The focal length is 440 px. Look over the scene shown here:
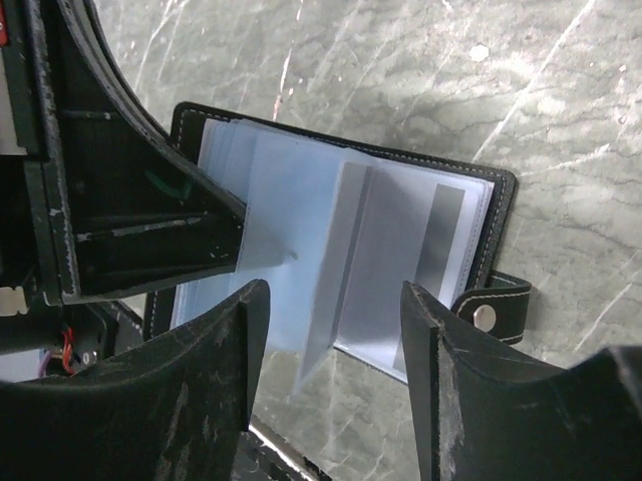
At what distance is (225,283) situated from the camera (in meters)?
0.190

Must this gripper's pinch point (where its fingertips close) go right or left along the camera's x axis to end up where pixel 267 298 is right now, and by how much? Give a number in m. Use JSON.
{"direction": "left", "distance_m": 0.023}

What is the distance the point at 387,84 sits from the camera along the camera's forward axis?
0.692 ft

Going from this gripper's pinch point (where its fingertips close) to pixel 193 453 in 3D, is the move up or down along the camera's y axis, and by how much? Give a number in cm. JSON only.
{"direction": "down", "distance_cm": 2.1}

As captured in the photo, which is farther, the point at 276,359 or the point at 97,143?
the point at 276,359

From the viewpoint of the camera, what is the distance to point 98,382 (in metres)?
0.065

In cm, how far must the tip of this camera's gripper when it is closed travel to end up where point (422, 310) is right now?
4.5

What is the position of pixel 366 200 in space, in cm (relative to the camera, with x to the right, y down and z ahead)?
(2.3, -1.9, 21.2)

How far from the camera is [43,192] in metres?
0.134

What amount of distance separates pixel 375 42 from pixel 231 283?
0.137m

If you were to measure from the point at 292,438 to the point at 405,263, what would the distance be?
0.128 metres

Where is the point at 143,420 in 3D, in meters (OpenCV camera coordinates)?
(-0.025, 0.025, 0.063)

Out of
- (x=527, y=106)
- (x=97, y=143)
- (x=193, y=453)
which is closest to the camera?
(x=193, y=453)

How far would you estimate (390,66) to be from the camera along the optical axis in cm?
21.0

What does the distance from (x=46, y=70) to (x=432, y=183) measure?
145 mm

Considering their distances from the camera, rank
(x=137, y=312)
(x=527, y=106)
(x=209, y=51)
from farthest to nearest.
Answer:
(x=137, y=312)
(x=209, y=51)
(x=527, y=106)

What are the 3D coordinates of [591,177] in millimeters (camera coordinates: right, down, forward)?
(100, -23, 153)

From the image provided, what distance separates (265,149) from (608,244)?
13.4 centimetres

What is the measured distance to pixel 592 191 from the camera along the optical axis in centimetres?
15.3

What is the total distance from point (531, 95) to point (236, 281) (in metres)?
0.142

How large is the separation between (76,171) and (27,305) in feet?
0.141

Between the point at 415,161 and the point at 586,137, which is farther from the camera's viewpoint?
the point at 415,161

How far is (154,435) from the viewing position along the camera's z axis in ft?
0.216

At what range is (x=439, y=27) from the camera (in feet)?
0.633

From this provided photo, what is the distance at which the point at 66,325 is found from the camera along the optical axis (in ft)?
1.377

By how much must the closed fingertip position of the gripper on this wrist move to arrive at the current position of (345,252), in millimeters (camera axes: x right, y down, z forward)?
(7, -12, 57)

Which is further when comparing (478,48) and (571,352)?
(478,48)
